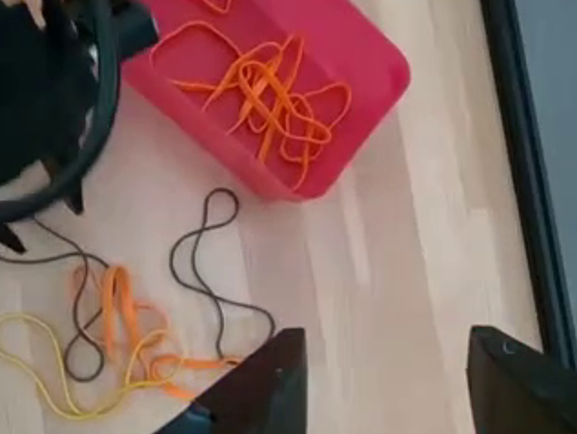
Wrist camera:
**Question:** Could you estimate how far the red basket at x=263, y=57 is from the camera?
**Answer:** It's roughly 43.7 centimeters from the lens.

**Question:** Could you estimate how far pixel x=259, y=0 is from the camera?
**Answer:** It's roughly 44.0 centimeters from the lens.

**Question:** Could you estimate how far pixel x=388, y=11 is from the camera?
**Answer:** It's roughly 47.8 centimeters from the lens.

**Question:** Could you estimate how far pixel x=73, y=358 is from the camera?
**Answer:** It's roughly 37.0 centimeters from the lens.

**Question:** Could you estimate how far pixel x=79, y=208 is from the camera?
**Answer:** It's roughly 34.1 centimeters from the lens.

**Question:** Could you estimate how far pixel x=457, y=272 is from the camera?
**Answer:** It's roughly 46.5 centimeters from the lens.

